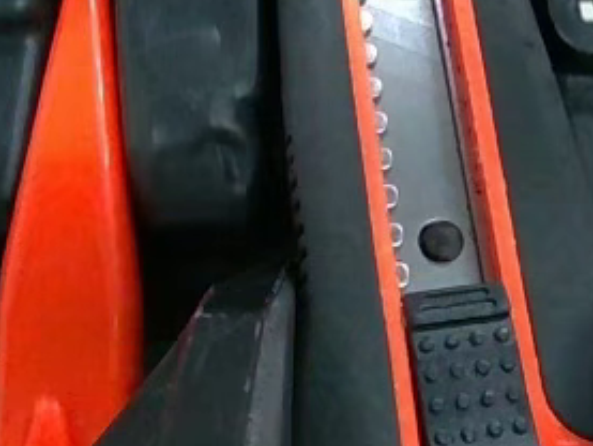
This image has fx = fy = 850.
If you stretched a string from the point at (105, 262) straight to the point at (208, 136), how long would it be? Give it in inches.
Around 0.7 inches.

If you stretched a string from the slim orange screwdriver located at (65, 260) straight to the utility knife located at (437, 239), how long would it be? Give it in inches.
Around 1.6 inches.

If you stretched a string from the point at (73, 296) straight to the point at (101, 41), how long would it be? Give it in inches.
Around 1.2 inches.

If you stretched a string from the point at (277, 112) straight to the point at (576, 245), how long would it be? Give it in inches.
Around 1.5 inches.

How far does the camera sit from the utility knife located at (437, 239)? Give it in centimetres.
Roughly 9.8 centimetres.

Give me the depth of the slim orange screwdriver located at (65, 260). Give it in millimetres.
Close to 95 millimetres.

